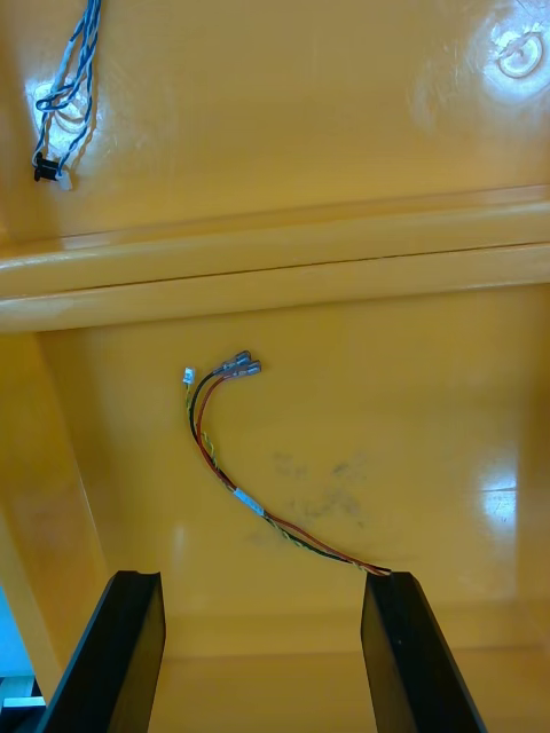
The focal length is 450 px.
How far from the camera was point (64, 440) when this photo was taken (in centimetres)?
27.0

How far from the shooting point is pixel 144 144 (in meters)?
0.215

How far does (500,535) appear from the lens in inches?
11.12

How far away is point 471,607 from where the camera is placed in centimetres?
30.2

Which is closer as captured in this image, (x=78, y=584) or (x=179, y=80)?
(x=179, y=80)

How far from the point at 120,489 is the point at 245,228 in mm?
189

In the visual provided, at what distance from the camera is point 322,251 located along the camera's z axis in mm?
167

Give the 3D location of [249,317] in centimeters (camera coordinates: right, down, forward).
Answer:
(-0.9, -2.6, 24.2)

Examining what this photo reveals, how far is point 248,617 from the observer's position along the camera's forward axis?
31.3cm

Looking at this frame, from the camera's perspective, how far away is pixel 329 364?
249 mm

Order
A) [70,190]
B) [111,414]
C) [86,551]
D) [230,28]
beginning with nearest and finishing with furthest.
[230,28], [70,190], [111,414], [86,551]

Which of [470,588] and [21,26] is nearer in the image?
[21,26]

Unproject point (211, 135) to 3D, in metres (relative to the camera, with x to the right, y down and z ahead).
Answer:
(-0.025, -0.109, 0.213)

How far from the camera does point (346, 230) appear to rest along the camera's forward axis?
16.4 cm

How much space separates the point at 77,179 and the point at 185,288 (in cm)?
10.0

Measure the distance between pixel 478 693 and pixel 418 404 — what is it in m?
0.202

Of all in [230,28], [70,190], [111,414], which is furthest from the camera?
[111,414]

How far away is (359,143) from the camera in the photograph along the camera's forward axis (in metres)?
0.212

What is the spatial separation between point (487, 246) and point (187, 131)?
0.145 meters

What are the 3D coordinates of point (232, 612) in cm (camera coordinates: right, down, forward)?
(-2.3, 17.1, 31.2)

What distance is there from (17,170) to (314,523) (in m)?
0.257

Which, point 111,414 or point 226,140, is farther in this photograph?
point 111,414

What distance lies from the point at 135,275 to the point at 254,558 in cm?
20.6
